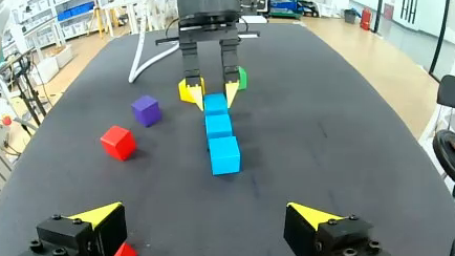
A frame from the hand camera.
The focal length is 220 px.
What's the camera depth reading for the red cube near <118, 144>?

25.2cm

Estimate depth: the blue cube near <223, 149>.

23.5cm

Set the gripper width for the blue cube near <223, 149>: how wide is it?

2.9cm

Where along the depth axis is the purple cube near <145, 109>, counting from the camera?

29.9cm

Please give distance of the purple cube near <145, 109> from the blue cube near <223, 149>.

13.2cm

